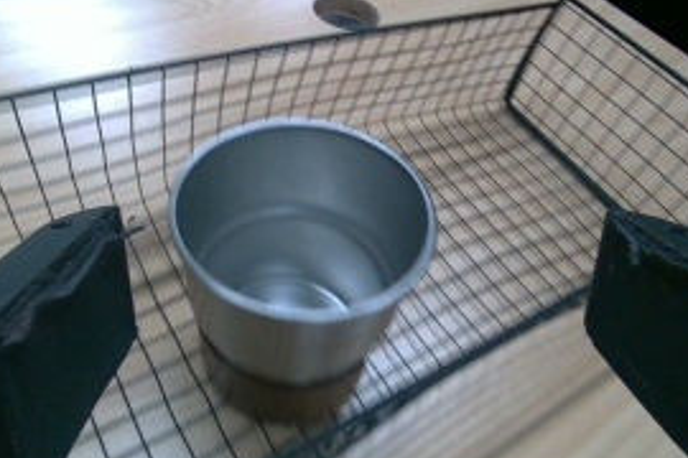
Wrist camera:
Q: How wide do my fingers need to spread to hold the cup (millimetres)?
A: 75 mm.
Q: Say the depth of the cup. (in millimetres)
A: 207 mm.
